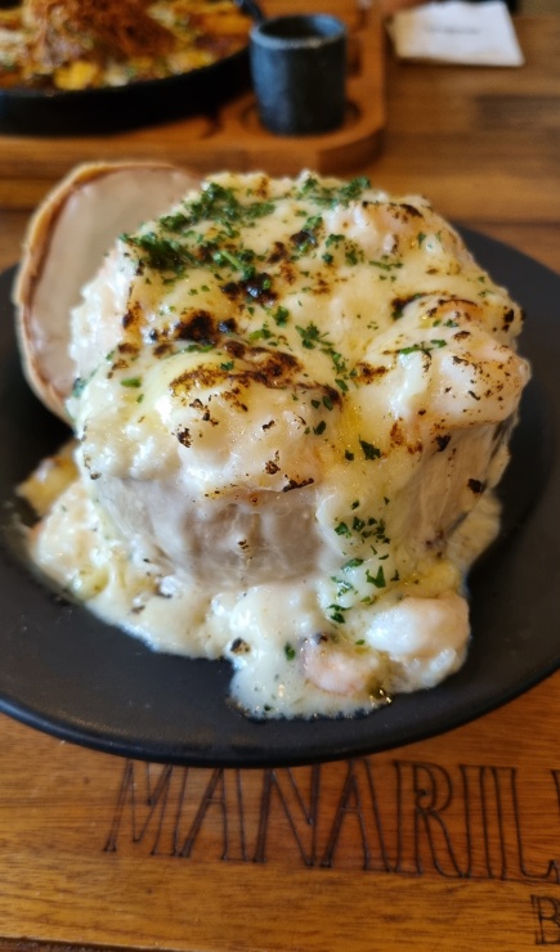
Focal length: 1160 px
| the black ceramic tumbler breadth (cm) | 5.2 |
